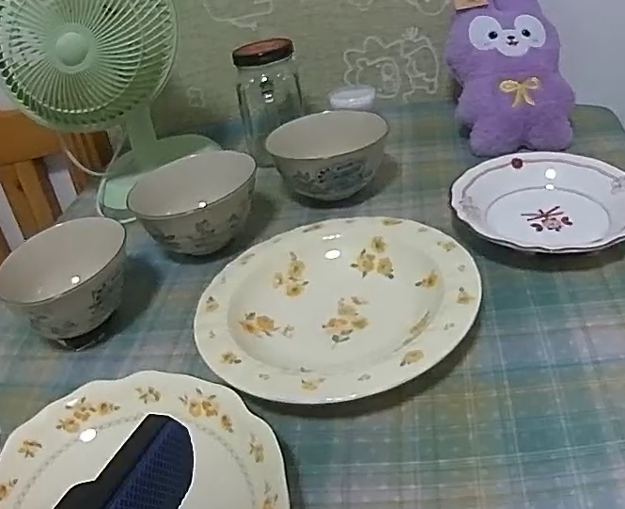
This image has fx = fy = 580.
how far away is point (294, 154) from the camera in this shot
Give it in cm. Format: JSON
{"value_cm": 60.3}
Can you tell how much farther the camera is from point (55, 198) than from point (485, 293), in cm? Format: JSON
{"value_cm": 49.7}
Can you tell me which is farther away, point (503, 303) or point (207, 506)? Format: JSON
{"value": "point (503, 303)"}
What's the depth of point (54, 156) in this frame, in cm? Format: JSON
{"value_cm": 88.4}
